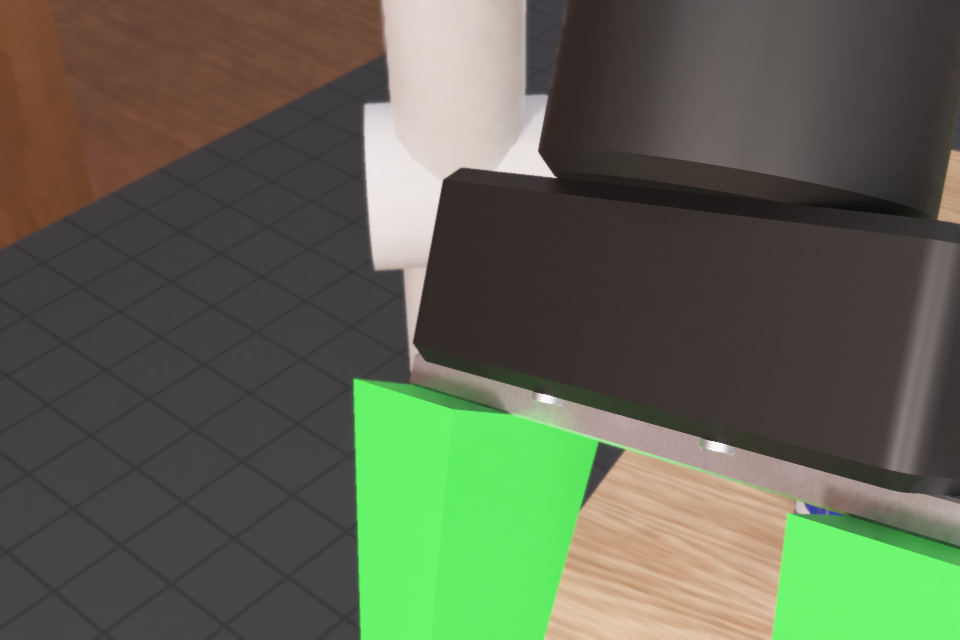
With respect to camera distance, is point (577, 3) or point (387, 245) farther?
point (387, 245)

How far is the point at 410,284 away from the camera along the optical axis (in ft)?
1.658

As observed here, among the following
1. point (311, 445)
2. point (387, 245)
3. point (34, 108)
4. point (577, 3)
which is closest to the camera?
point (577, 3)

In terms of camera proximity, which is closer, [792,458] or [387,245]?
[792,458]

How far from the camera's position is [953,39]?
0.647 ft

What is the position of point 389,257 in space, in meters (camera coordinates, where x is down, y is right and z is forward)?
(-0.021, -0.030, 0.478)

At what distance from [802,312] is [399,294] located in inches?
20.19

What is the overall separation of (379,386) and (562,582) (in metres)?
0.311

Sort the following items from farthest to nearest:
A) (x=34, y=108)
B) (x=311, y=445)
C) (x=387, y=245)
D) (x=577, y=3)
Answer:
(x=34, y=108)
(x=311, y=445)
(x=387, y=245)
(x=577, y=3)

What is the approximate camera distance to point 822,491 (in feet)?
0.634

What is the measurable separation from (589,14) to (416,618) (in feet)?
0.336

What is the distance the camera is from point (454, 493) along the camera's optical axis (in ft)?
0.771

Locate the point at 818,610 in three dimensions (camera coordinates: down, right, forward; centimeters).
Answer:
(3.6, 4.2, 17.9)

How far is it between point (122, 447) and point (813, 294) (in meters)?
0.471

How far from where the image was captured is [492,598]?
0.244 m

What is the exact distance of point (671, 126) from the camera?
191 millimetres

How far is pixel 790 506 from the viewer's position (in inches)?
22.46

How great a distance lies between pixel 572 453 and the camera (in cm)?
25.2

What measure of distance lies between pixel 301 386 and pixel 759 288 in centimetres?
46.4

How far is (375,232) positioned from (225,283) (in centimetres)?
24.9

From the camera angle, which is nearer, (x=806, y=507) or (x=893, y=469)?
(x=893, y=469)

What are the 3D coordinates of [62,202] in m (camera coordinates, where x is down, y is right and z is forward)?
(-0.122, -0.433, 1.501)

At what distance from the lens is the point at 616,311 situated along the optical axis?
0.682 feet
